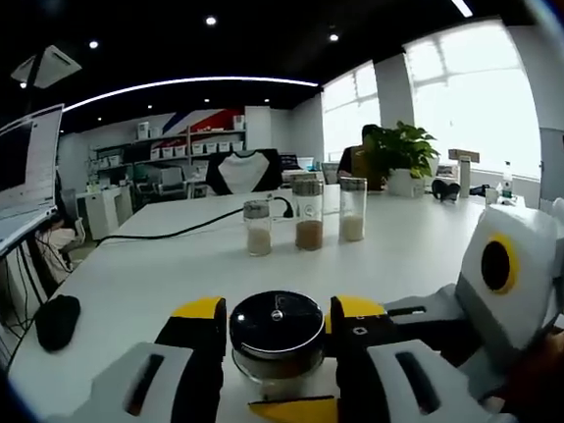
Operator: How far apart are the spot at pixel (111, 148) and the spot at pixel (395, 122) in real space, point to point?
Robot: 6031 mm
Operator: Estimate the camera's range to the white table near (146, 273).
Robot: 275 mm
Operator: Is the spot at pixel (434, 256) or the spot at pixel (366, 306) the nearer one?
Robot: the spot at pixel (366, 306)
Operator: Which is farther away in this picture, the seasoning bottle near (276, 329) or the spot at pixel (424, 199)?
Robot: the spot at pixel (424, 199)
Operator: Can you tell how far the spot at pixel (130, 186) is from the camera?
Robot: 3380 mm
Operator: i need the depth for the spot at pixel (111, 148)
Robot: 3682 mm
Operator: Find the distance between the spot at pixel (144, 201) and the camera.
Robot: 3754 mm
